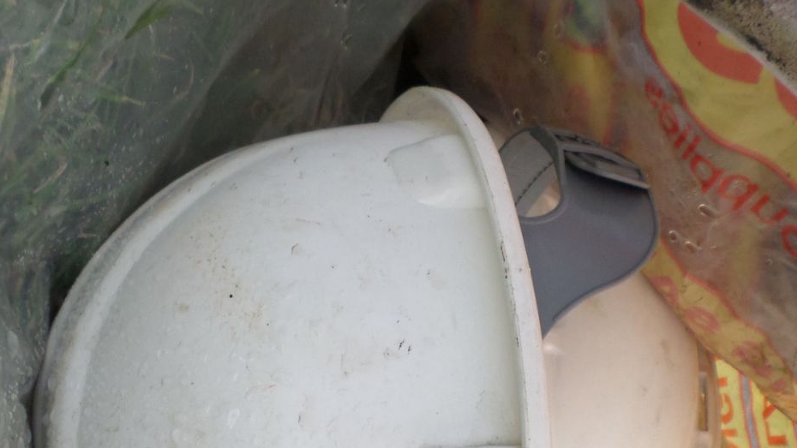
The photo places the grey plastic strap at <578, 218> at a depth of 0.603 m.
Of the pair point <56, 277> and point <300, 444>, the one farther out is point <56, 277>.
Along the camera's viewing axis, point <691, 209> is 0.736 m out.
Point <216, 283> lies at roughly 0.593 m from the camera.
